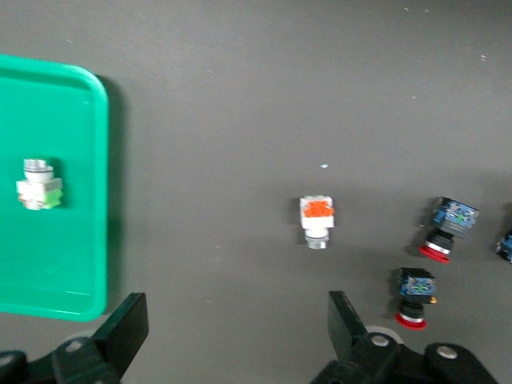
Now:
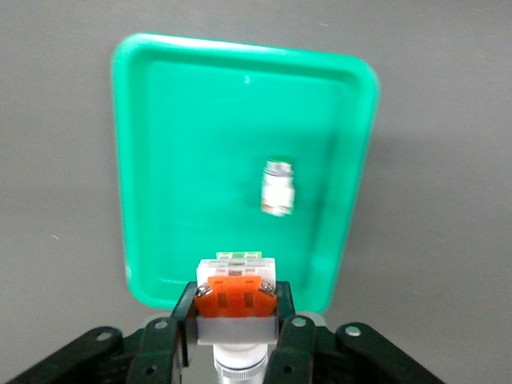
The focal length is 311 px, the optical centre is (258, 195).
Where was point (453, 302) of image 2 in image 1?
[247, 313]
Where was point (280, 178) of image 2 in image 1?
[36, 174]
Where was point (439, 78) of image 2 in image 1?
[179, 90]
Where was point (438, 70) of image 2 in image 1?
[177, 83]
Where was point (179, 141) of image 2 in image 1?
out of view
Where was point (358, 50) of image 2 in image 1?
[103, 64]
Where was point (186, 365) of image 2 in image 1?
on the gripper
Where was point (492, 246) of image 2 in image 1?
[270, 254]
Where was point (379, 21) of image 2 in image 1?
[116, 40]
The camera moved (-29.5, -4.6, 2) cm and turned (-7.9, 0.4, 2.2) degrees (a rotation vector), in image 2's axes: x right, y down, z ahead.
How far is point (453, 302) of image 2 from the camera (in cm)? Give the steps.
In image 1: (247, 313)
Lens distortion: small
With the camera's turn undone = (247, 313) rotated by (7.9, -0.4, -2.2) degrees = (249, 266)
Shift in x = 249 - 453 = -204 px
Pixels from centre = 249 - 258 = -9 px
Depth = (focal length · move right - pixels from centre · move ahead) / shift = (311 · (-29.5) - (-9) · 2) / (-204) = (-9174.5 - (-18)) / (-204) = -9156.5 / (-204) = 44.9 cm
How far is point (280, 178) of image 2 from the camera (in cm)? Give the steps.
In image 1: (36, 174)
Lens distortion: small
With the camera's turn undone = (36, 174) rotated by (7.9, -0.4, -2.2) degrees = (27, 139)
Shift in x = 27 - 280 = -253 px
Pixels from centre = 27 - 258 = -231 px
Depth = (focal length · move right - pixels from centre · move ahead) / shift = (311 · (-29.5) - (-231) · 2) / (-253) = (-9174.5 - (-462)) / (-253) = -8712.5 / (-253) = 34.4 cm
